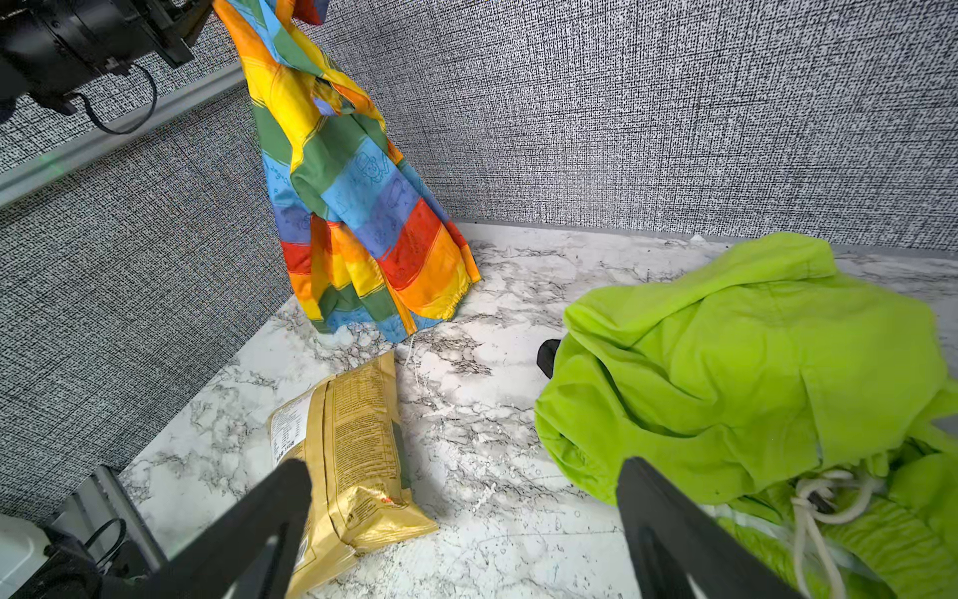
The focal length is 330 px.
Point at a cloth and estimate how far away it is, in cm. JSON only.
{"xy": [763, 371], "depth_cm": 25.6}
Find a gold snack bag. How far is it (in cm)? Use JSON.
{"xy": [337, 429], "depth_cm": 41.1}
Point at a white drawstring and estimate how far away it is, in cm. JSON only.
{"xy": [833, 479], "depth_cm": 23.3}
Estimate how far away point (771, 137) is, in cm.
44.9
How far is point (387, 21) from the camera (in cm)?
60.8
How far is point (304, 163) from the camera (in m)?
0.385
